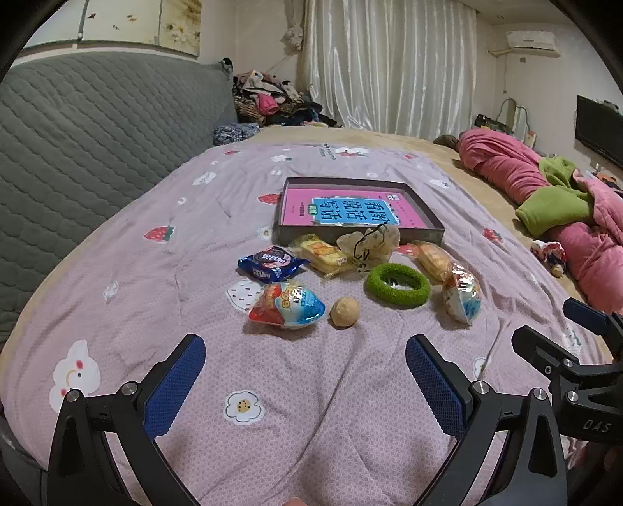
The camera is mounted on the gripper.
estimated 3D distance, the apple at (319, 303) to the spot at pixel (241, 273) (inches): no apple in this image
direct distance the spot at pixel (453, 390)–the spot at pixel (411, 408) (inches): 5.8
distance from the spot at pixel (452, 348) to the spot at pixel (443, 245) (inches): 9.5
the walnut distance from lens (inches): 10.2
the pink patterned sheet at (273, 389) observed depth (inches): 7.8
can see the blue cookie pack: yes
